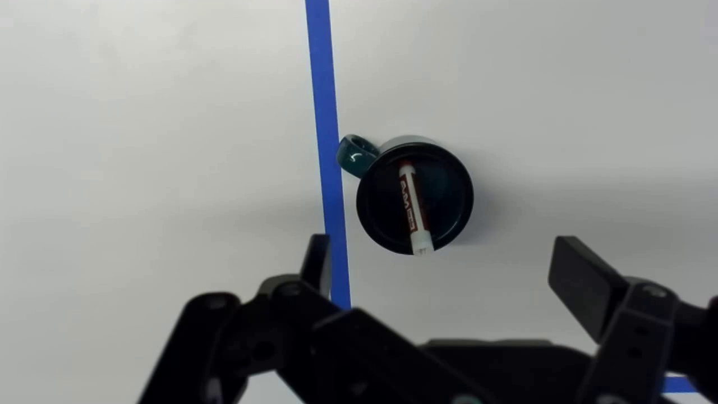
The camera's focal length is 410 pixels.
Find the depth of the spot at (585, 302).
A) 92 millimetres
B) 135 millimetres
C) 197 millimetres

B

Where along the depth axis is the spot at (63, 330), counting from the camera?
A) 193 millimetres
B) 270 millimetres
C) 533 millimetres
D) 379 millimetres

C

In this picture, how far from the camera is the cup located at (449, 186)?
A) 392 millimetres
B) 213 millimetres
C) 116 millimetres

A

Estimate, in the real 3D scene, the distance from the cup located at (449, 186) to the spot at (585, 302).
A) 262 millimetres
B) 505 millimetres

A

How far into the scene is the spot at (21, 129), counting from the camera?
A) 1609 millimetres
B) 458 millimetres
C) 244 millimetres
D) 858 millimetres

B

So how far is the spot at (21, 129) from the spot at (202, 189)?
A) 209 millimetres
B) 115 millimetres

A

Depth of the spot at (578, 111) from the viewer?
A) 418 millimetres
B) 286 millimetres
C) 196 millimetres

A

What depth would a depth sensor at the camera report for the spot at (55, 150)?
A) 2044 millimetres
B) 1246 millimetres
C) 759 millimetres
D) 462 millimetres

D

